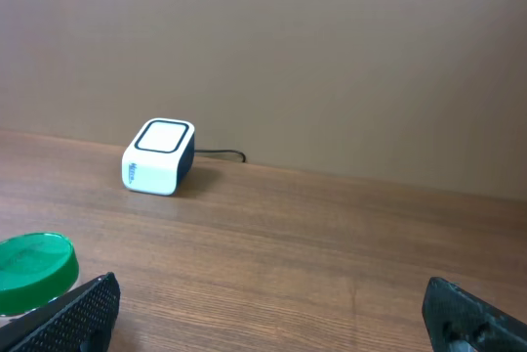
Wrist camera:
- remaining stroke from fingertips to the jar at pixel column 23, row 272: 10.1 cm
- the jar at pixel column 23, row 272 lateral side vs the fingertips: left
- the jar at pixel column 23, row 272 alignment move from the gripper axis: 17.7 cm to the left, then 8.4 cm down
